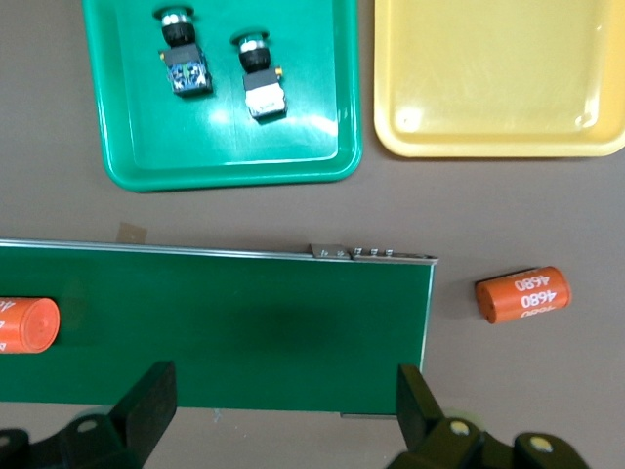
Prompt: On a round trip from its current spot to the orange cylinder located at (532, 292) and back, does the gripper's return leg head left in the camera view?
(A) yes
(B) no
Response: A

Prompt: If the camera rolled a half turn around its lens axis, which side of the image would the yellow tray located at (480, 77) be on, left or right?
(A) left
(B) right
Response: A

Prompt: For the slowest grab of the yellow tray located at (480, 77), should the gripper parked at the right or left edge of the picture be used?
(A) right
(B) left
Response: B

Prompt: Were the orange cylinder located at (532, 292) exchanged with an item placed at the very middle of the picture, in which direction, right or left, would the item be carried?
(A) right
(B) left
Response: A

